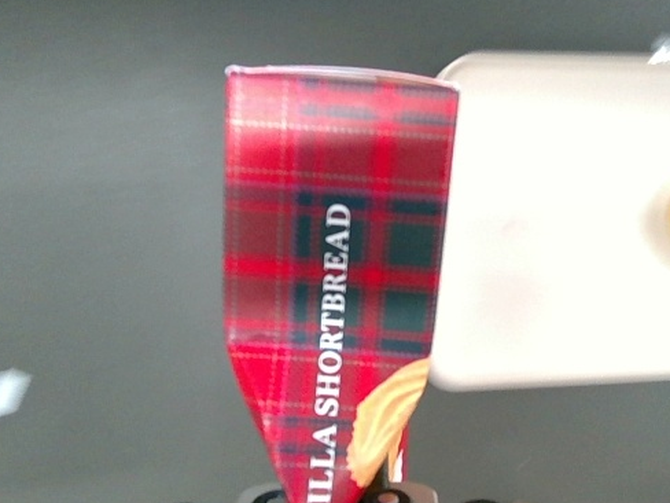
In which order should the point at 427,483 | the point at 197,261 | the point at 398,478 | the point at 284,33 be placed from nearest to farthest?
1. the point at 398,478
2. the point at 284,33
3. the point at 197,261
4. the point at 427,483

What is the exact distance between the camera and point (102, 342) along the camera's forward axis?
0.439 metres

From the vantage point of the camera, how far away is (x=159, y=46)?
0.397 m

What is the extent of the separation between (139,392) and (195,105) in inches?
9.25

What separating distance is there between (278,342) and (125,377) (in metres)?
0.388

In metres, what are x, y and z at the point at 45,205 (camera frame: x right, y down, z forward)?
(-0.214, -0.033, 0.416)

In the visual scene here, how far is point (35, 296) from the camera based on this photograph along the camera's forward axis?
1.409ft

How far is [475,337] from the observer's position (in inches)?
17.62

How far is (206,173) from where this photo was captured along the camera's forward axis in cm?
41.5

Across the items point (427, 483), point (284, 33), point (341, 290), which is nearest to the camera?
point (341, 290)

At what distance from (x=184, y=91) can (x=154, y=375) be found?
0.226m

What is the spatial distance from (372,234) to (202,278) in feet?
1.152

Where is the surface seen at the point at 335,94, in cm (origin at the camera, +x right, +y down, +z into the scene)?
(0.0, -2.8, 9.6)

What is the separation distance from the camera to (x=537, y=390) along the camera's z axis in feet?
1.510

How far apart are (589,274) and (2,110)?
470 millimetres

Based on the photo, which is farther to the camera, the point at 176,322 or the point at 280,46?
the point at 176,322

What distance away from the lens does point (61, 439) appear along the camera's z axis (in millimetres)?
454

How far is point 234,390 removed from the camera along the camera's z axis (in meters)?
0.451

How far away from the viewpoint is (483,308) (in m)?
0.443

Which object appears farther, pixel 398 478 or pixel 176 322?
pixel 176 322

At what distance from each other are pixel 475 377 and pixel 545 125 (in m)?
0.218

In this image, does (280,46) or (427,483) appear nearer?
(280,46)

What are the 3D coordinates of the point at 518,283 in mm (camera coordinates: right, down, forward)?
(155, 27, 439)
